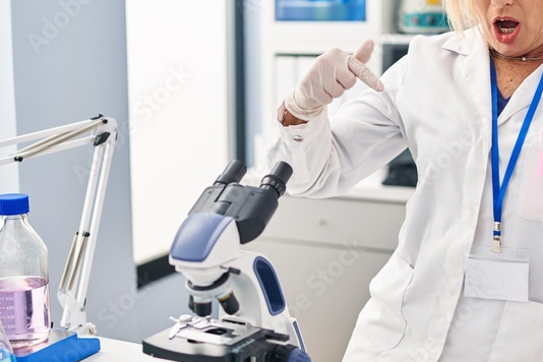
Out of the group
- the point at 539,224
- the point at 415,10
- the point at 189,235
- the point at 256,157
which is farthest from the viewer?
the point at 256,157

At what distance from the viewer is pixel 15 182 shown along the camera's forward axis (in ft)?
7.83

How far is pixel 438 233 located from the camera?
1.60 m

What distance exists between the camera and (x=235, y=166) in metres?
1.21

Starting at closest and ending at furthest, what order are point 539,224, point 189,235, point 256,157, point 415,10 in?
1. point 189,235
2. point 539,224
3. point 415,10
4. point 256,157

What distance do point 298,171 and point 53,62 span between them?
45.0 inches

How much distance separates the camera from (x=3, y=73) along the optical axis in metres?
2.36

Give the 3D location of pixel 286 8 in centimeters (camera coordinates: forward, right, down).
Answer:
(310, 5, -63)

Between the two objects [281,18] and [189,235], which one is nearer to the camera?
[189,235]

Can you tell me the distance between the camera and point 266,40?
10.3 ft

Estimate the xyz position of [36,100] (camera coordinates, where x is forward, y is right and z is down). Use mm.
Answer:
(2430, -651, -226)

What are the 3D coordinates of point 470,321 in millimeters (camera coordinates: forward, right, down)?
(1533, 365, 259)

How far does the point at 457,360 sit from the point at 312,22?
1.74 meters

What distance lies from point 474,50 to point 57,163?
4.43 feet

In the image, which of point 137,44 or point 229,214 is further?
point 137,44

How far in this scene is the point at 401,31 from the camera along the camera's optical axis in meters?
3.02

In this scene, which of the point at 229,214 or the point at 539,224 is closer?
the point at 229,214

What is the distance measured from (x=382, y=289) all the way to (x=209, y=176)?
2.07 metres

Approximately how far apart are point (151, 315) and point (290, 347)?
2.02 meters

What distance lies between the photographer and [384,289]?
166 centimetres

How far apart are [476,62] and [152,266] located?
193 cm

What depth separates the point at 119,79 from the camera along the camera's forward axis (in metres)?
2.76

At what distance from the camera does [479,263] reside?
1.52m
